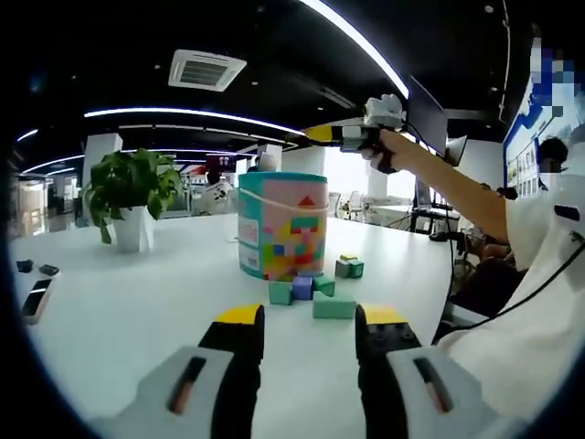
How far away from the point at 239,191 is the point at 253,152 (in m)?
6.461

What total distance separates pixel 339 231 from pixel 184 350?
789 mm

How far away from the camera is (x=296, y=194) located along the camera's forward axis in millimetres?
330

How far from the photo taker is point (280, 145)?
6.064 meters

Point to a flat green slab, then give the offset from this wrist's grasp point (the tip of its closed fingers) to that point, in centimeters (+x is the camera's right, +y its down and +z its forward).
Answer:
(334, 306), offset (4.2, 6.5, 12.1)

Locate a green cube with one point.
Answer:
(280, 293)

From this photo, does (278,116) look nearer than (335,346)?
No

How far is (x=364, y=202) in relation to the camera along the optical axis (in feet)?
14.511

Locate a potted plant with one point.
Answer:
[128,197]

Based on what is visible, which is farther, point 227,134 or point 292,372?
point 227,134

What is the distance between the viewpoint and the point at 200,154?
5.768 m

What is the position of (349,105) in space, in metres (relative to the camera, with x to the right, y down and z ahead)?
(0.994, -2.637, 3.721)

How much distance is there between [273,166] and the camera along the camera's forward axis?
372.9 centimetres

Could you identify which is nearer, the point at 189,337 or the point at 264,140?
the point at 189,337

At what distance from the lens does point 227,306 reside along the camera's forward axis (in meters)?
0.255

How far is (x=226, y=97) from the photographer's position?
301.2 centimetres

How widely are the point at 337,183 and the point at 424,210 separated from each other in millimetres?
4440

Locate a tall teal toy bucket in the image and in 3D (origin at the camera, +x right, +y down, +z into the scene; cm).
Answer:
[281,224], at (-4.1, 0.3, 33.6)

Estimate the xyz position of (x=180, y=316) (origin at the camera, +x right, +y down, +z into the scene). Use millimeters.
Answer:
(-175, 132, 206)

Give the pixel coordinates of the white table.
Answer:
(136, 301)

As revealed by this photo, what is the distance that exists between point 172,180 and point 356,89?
3.712 metres

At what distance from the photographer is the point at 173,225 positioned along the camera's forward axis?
2.483 ft
